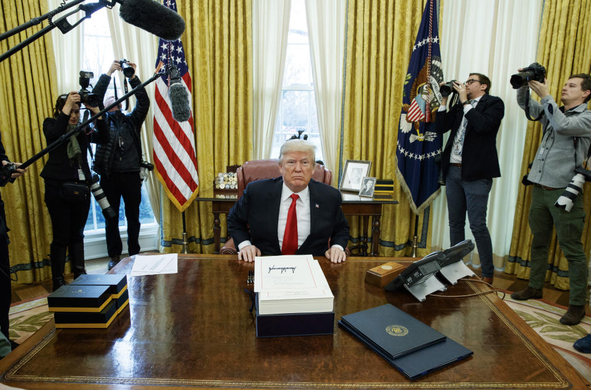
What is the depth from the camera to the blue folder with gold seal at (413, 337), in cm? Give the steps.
Edges: (338, 321), (472, 354)
Physical size across the view ≈ 36.6 cm
Size in pixels = √((472 − 338)² + (354 − 321)²) = 138 px
Focal length ≈ 370 px
Distance = focal length × physical size / size in pixels = 370 × 36.6 / 138 = 98.1 cm
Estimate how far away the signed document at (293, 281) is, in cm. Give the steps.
Edges: (254, 291), (332, 292)
Physical size across the view ≈ 23.3 cm
Size in pixels = √((332 − 254)² + (292 − 291)²) = 78 px
Distance = focal length × physical size / size in pixels = 370 × 23.3 / 78 = 110.5 cm
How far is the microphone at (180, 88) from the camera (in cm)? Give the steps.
Edges: (171, 61), (180, 122)
Physical size across the view ≈ 24.0 cm
Size in pixels = √((180 − 171)² + (122 − 61)²) = 62 px
Distance = focal length × physical size / size in pixels = 370 × 24.0 / 62 = 143.2 cm
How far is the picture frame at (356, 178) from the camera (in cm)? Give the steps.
Edges: (358, 160), (351, 192)
Physical size across the view ≈ 29.1 cm
Size in pixels = √((358 − 351)² + (192 − 160)²) = 33 px
Distance = focal length × physical size / size in pixels = 370 × 29.1 / 33 = 326.3 cm
